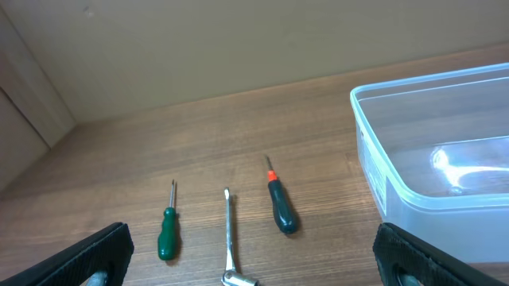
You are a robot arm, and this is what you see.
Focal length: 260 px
Input: Please estimate the fingertips' distance from the container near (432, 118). I need it in cm. Format: JSON
Output: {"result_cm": 31.7}
Input: how far do I still have to push forward to be even with the screwdriver near (285, 218)
I need it in cm. Format: JSON
Output: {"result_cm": 14.4}
Input: In order to align with the screwdriver near (285, 218), should the arm translate left or right? Format: JSON
Output: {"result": "right"}
